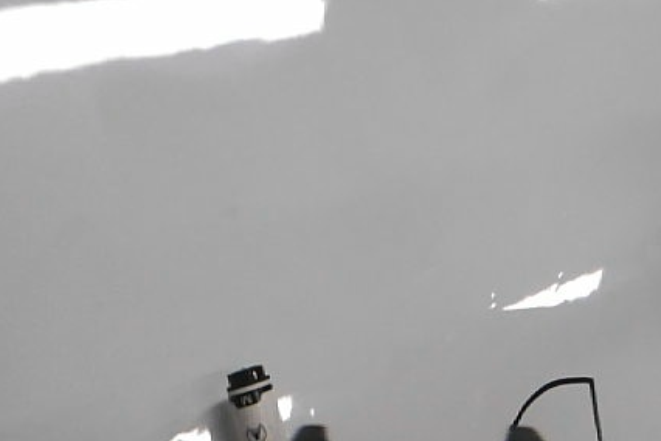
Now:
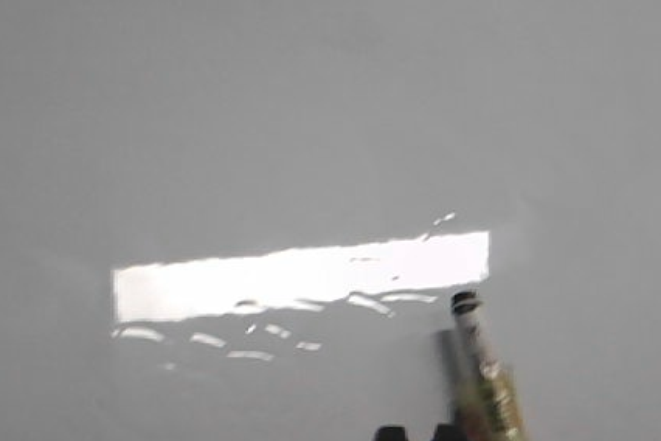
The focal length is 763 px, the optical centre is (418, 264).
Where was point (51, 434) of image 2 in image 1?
out of view
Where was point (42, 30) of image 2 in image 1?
out of view
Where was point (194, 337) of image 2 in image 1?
out of view
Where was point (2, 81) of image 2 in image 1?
out of view
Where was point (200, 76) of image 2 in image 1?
out of view
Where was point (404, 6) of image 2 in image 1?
out of view
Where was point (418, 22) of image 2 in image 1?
out of view
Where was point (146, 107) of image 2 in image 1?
out of view
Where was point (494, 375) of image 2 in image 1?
out of view
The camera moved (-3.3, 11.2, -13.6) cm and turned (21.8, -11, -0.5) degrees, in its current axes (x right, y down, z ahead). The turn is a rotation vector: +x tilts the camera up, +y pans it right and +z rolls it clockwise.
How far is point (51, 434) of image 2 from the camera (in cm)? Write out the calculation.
Match in image 1: out of view, so can't triangulate
Depth ≈ 30.2 cm
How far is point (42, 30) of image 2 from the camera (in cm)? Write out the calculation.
Match in image 1: out of view, so can't triangulate
Depth ≈ 39.2 cm
